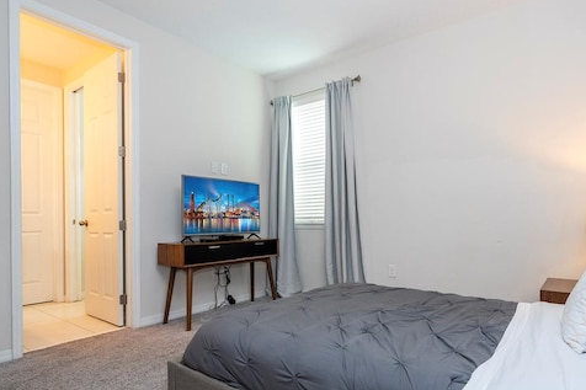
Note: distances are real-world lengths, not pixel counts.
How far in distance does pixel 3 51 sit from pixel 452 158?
3599mm

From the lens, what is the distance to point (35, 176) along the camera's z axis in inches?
180

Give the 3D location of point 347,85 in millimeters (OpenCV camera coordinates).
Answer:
(599, -1173, 4106)

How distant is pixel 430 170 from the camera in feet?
11.7

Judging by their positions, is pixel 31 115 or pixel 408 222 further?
pixel 31 115

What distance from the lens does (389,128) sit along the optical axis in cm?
387

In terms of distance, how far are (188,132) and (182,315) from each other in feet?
6.06

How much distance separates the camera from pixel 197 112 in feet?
13.1

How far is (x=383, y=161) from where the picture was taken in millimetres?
3886

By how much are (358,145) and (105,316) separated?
10.0 feet

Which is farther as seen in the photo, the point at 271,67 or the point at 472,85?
the point at 271,67

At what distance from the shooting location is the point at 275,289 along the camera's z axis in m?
4.28

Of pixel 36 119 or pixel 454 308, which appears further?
pixel 36 119

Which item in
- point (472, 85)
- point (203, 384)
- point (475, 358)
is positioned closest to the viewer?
point (475, 358)

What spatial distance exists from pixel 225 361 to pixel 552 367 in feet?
4.07

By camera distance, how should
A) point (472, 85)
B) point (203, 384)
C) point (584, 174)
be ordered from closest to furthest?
point (203, 384)
point (584, 174)
point (472, 85)

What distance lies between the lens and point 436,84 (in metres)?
3.59

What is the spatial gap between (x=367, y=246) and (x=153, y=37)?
9.57 ft

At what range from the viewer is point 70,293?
4.63 metres

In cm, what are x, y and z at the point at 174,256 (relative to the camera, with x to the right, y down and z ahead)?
(-105, 55, 335)

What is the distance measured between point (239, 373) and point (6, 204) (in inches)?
87.1

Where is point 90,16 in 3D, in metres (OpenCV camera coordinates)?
(-1.63, -1.44, 3.23)

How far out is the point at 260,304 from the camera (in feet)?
6.81
